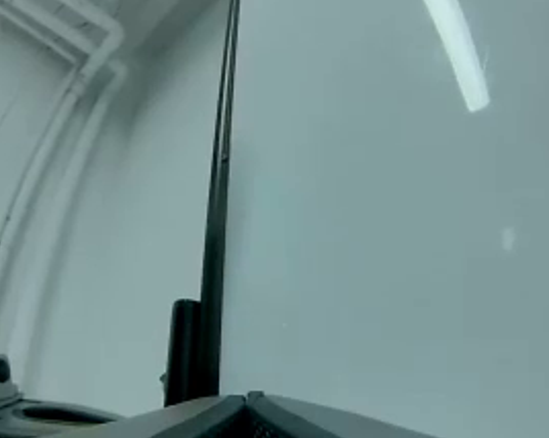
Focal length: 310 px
Q1. For the point at x=52, y=113 and the point at x=125, y=74, which is farther from the camera?
A1. the point at x=125, y=74

Q2. how far between the point at x=201, y=5 and the point at x=78, y=203
Use m.
A2. 1.53 metres

Q3. I'm trying to figure out if the point at x=201, y=5 or the point at x=68, y=121 is closer to the camera. Which?
A3. the point at x=68, y=121

Q4. If I'm looking through this camera, how far away is the point at x=78, y=203, in m?
A4. 1.31 metres

Q5. What's the distance to the point at x=87, y=113 from the camera position, in m?
A5. 1.51 metres

Q6. distance camera the point at x=68, y=39
Use m.
A6. 1.35 metres

Q7. In the actual world, the point at x=68, y=39 is how far from the point at x=87, y=113, in m?
A7. 0.42 metres

